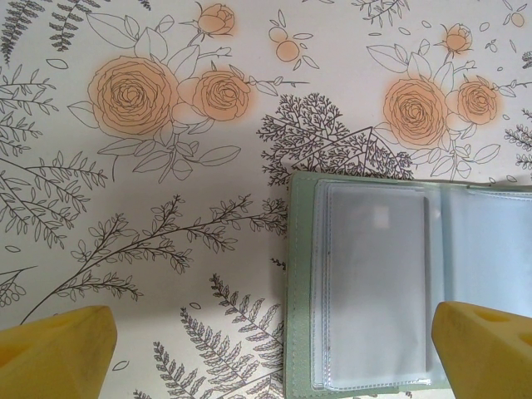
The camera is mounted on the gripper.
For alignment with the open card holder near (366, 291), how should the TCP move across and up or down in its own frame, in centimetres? Aligning the claw with the open card holder near (366, 291) in gripper coordinates takes 4.6 cm right and 3.9 cm down.
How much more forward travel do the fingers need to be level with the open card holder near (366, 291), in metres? The approach depth from the fingertips to the open card holder near (366, 291) is about 0.056 m.
